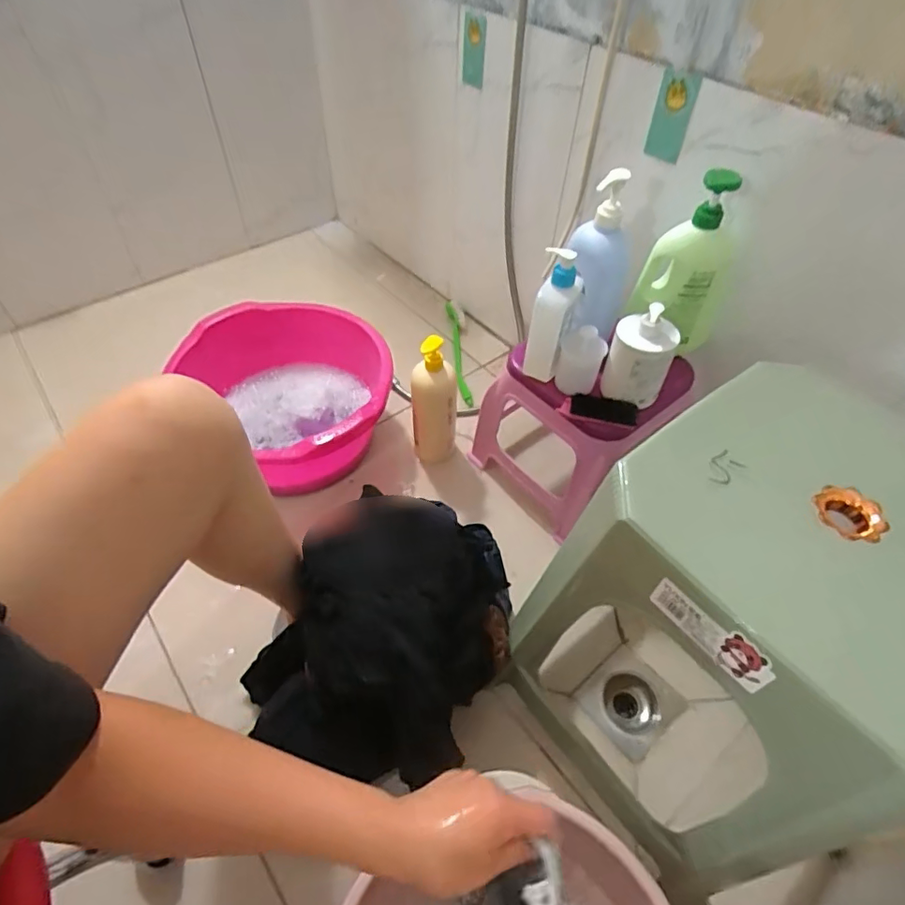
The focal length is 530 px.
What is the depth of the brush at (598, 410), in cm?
75.5
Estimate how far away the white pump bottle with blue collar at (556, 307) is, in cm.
75.0
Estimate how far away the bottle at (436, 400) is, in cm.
97.2
